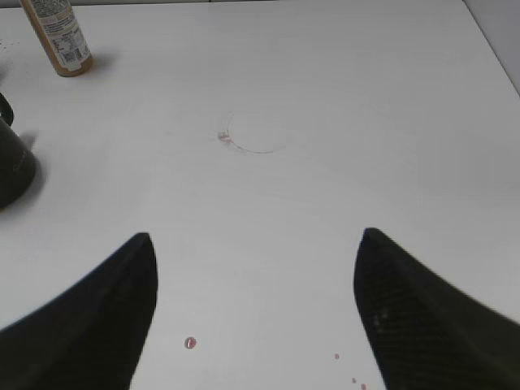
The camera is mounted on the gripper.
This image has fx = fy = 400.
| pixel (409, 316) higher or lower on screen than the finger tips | Lower. |
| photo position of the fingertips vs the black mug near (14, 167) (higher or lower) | Lower. |
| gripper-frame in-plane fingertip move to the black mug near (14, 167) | 22.7 cm to the left and 7.4 cm down. |
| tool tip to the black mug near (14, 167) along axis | 25.9 cm. |
